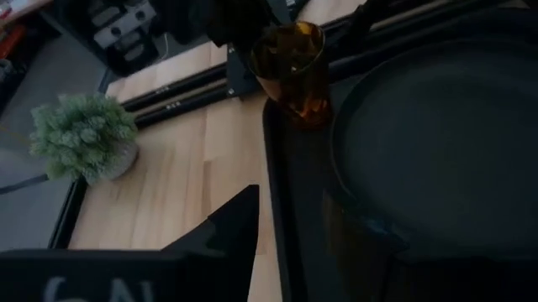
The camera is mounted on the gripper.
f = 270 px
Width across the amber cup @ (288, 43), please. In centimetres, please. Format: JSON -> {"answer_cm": 8.0}
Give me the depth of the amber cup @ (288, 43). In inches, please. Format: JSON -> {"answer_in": 12.9}
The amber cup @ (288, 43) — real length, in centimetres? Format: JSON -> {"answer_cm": 11.5}
